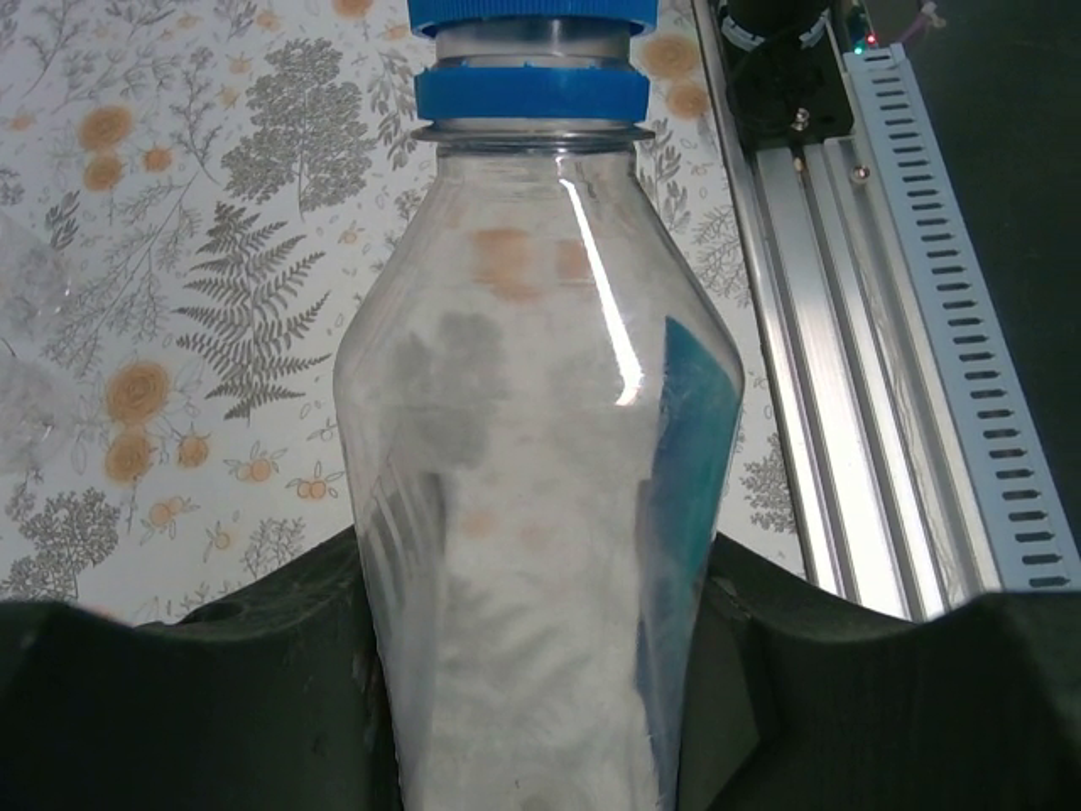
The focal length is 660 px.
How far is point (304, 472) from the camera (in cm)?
37.2
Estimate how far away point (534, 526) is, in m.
0.076
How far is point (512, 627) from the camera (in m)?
0.080
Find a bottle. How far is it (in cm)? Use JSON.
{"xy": [541, 509], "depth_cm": 7.5}
